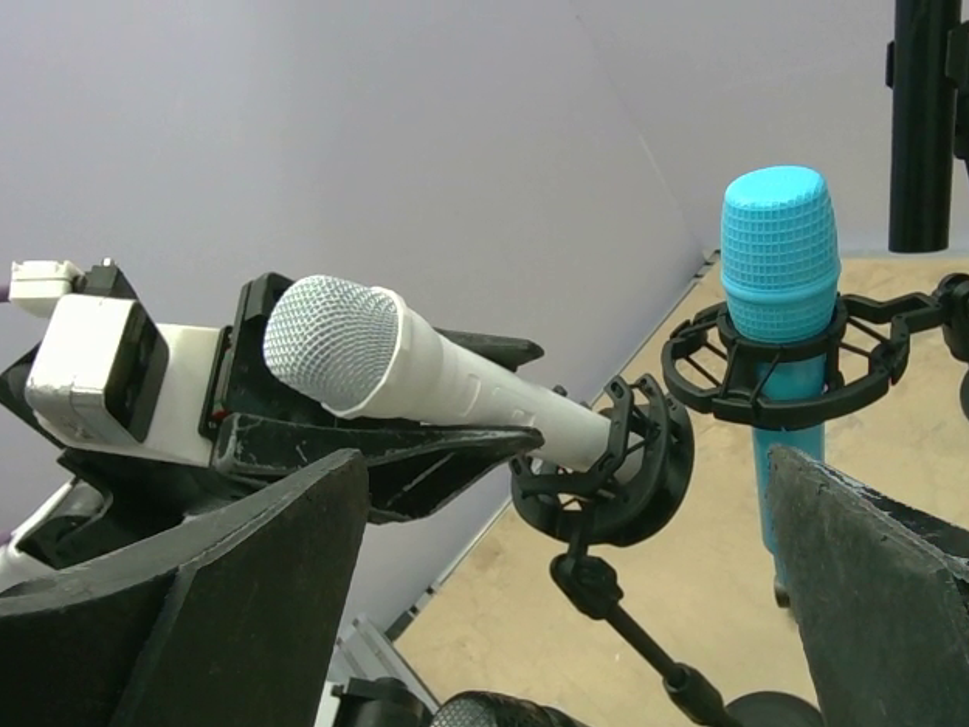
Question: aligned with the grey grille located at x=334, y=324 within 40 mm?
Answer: no

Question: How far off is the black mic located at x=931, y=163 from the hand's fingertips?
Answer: 381 mm

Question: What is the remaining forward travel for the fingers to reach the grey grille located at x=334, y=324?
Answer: 87 mm

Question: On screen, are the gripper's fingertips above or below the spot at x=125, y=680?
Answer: above

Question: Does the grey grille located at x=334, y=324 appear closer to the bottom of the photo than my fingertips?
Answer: no

